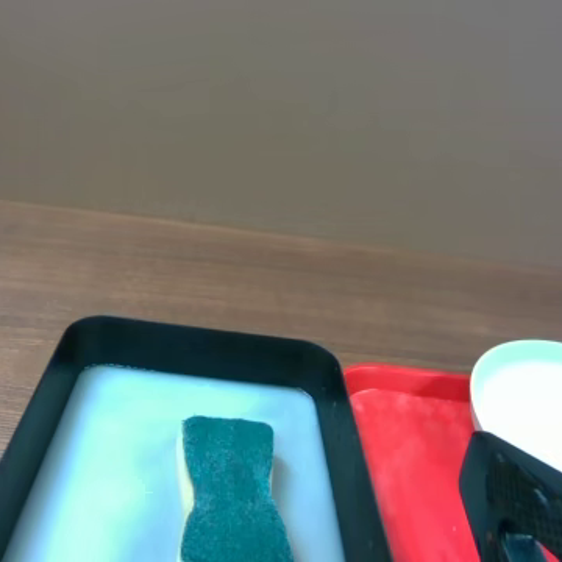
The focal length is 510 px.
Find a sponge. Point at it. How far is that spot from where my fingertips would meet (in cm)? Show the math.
Where the fingertips would meet: pixel (205, 462), depth ≈ 9.5 cm
Sponge: pixel (234, 529), depth ≈ 23.8 cm
Ahead = object depth − fingertip depth = 23.8 − 9.5 = 14.3 cm
Right of the fingertips ≈ 1.3 cm
Down from the fingertips ≈ 8.3 cm
Total distance = √(ahead² + right² + down²) = √(14.3² + 1.3² + 8.3²) = 16.6 cm
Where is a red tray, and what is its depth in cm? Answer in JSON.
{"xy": [408, 400], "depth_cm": 37.4}
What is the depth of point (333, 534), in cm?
27.0
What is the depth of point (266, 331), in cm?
43.7
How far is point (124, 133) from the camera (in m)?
0.571
